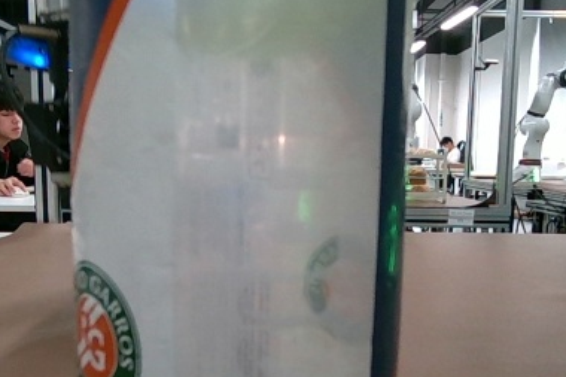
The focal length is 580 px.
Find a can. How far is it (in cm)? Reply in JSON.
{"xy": [242, 64], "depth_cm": 9.4}
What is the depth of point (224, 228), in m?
0.098
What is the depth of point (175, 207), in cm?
9.8
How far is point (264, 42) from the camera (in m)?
0.094
